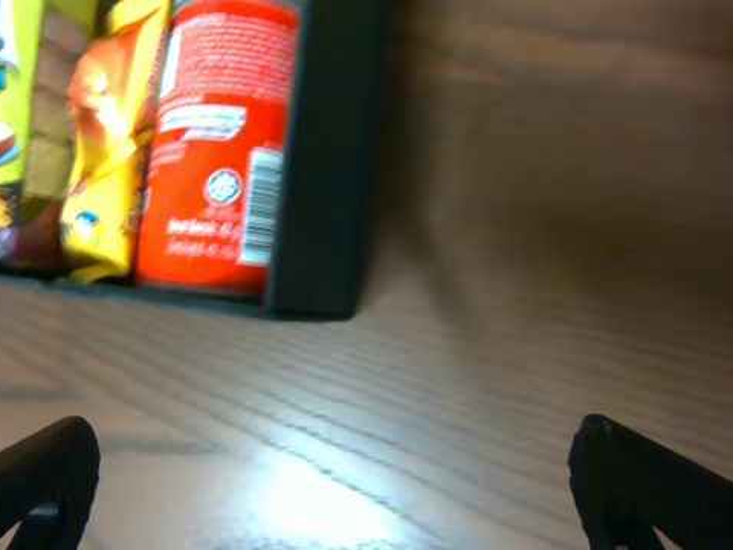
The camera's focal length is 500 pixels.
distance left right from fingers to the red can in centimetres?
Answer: 3.4 to the left
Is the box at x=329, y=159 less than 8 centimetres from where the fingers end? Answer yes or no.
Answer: no
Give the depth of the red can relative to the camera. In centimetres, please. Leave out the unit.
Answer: 15.6
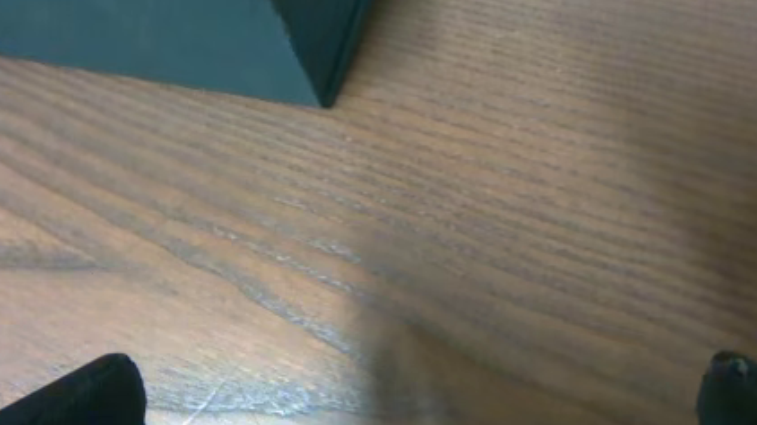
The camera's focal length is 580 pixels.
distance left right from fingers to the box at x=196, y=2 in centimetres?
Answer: 5.8 to the left
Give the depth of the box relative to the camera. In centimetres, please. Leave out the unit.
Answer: 15.3
